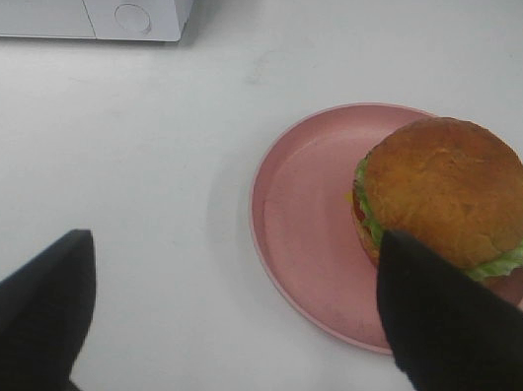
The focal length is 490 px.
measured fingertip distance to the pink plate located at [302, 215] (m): 0.285
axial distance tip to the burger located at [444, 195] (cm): 16.6
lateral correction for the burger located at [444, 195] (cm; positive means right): 13.0
